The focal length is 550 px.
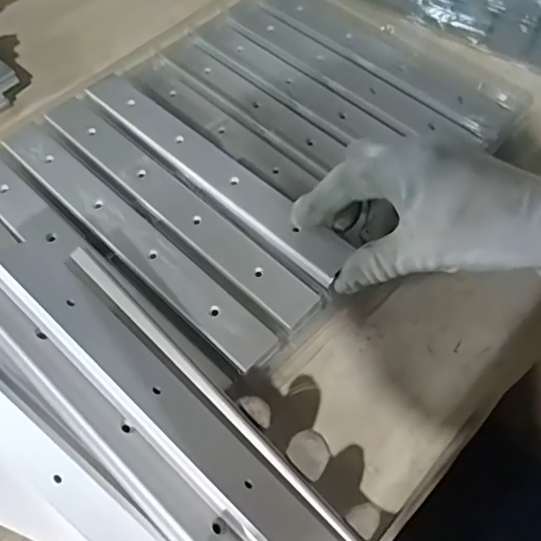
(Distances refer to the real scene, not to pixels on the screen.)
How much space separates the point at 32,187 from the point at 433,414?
0.311 meters

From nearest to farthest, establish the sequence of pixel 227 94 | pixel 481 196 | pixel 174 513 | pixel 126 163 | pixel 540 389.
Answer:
pixel 174 513 → pixel 481 196 → pixel 126 163 → pixel 227 94 → pixel 540 389

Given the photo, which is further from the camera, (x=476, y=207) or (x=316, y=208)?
(x=316, y=208)

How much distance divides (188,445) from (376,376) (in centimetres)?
15.3

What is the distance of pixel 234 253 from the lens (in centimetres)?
36.4

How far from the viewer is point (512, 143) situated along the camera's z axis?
441 millimetres

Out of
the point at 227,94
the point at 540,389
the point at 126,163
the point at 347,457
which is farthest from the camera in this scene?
the point at 540,389

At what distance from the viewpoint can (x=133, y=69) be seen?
45.0cm

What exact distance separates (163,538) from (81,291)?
12.2 cm

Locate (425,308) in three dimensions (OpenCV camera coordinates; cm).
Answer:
(10.6, 2.6, 37.4)

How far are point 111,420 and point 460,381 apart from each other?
0.219 m

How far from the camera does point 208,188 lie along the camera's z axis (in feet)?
1.260

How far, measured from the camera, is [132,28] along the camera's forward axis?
51.8 cm

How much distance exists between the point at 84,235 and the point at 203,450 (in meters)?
0.185

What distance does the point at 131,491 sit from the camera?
0.239 meters

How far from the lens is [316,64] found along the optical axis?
466mm

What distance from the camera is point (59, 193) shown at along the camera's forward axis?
0.385m

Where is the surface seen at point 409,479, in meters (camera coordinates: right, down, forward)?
(0.085, 0.128, 0.336)

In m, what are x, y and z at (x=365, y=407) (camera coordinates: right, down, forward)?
(0.060, 0.087, 0.347)

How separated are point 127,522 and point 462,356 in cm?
22.8

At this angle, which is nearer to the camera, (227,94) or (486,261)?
(486,261)

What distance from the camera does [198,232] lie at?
370mm

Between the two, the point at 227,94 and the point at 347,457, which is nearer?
the point at 347,457
